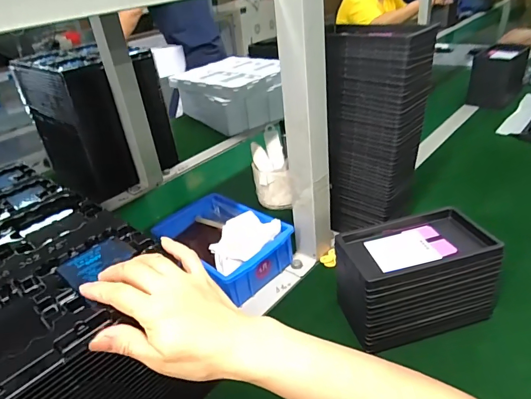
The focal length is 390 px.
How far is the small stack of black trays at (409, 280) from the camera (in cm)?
47.7
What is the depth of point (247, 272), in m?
0.579
